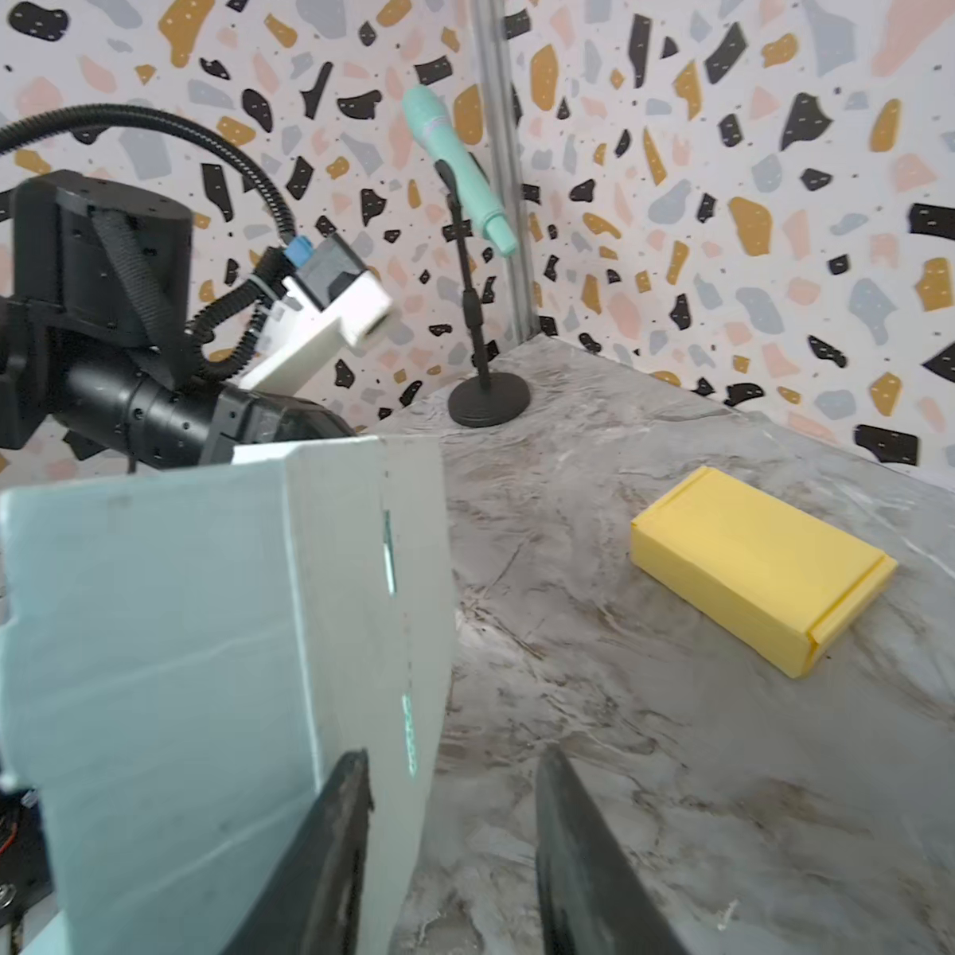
lateral correction for the yellow box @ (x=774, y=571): right
the yellow box distance to camera: 394 mm
